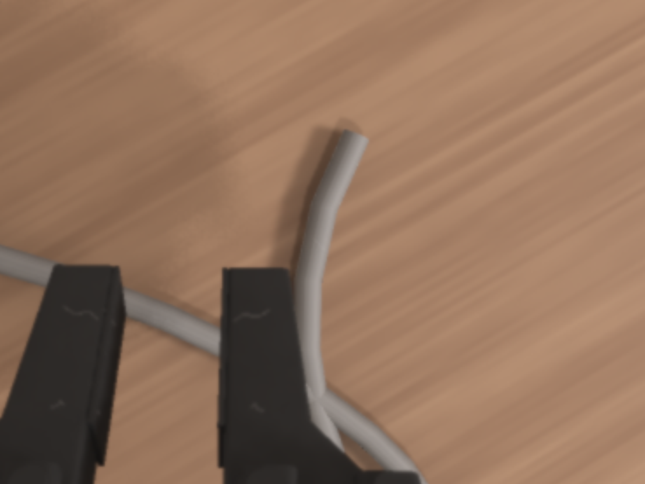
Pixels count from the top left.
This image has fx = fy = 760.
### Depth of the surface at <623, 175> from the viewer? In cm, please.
20 cm, roughly.

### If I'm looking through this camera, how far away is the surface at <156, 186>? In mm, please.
That's 173 mm.

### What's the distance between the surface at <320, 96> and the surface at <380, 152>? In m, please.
0.02 m

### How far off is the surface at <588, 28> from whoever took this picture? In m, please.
The depth is 0.19 m.

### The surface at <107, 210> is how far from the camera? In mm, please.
171 mm, roughly.

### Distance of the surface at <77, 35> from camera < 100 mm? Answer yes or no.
No.

